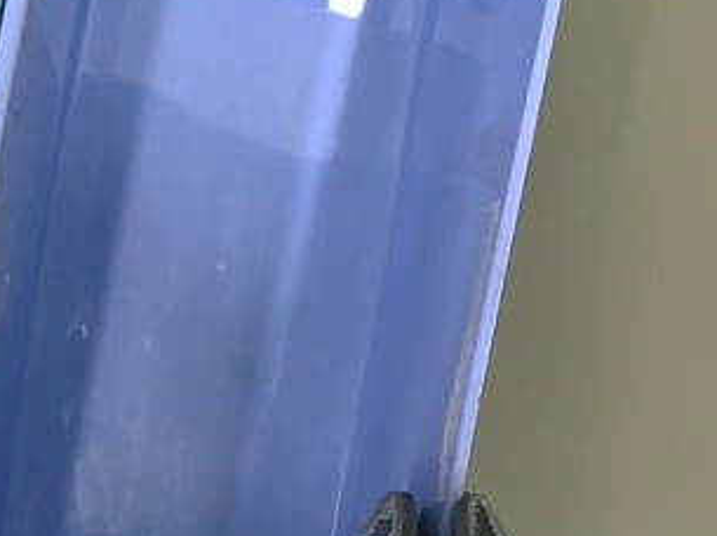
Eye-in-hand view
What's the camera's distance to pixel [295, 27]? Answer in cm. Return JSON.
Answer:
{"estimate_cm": 21}
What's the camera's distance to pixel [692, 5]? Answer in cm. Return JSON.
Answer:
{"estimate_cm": 22}
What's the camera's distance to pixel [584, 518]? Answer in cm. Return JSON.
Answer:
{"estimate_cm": 21}
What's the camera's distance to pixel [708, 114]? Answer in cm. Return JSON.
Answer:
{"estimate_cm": 22}
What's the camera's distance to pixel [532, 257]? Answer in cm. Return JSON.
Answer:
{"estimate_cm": 21}
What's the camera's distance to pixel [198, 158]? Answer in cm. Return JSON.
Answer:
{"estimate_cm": 20}
